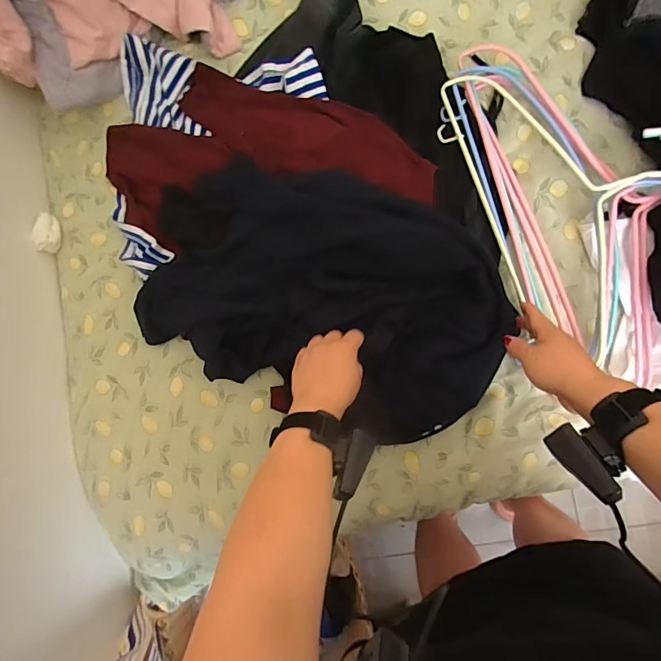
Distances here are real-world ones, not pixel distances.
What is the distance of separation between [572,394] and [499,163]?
0.344 meters

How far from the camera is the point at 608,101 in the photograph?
0.578 m

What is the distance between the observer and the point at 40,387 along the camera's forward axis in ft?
1.873

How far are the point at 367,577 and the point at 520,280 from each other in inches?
34.13

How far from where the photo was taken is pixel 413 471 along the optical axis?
0.570 meters

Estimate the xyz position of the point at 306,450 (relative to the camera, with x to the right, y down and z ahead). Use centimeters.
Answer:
(-2.2, 10.9, 38.0)

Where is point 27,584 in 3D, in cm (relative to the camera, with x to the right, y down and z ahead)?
(-36.6, 30.7, 50.7)

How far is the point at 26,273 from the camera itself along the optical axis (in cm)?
57.8

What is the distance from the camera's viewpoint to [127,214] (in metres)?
0.630

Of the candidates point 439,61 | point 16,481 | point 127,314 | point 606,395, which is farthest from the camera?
point 127,314

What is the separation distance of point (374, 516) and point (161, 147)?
0.622 metres

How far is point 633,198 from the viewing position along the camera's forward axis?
53.9 cm

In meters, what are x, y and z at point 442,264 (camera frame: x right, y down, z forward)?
(0.136, -0.080, 0.509)

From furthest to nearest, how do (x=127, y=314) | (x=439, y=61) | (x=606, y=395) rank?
(x=127, y=314) → (x=439, y=61) → (x=606, y=395)

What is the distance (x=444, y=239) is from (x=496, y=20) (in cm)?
35.8

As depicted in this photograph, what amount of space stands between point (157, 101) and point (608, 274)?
0.684 metres

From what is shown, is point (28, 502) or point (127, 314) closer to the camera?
point (28, 502)

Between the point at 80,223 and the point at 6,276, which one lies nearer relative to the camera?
the point at 6,276

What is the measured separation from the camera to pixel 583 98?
57.6 cm

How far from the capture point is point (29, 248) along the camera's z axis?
1.987 feet

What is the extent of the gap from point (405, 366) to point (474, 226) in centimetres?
22.0

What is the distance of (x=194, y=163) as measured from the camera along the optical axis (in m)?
0.608

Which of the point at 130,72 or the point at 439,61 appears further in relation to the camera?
the point at 130,72
